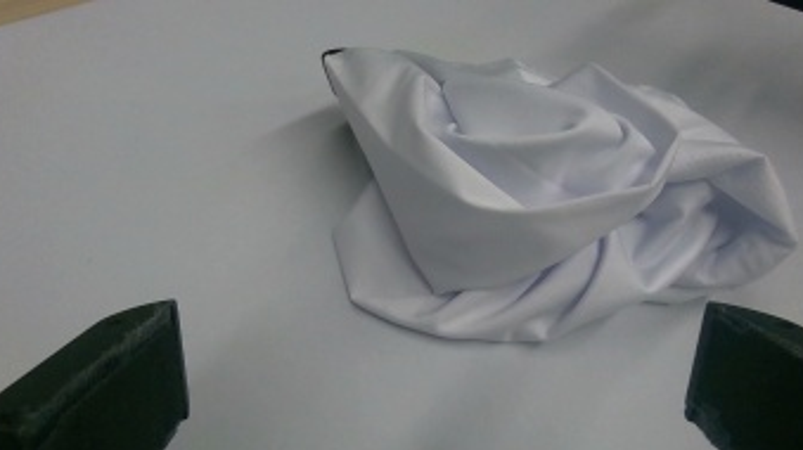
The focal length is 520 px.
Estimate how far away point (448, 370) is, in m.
0.196
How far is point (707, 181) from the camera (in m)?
0.202
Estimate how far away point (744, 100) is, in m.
0.351
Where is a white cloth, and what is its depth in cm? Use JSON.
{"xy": [562, 204], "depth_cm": 16.4}
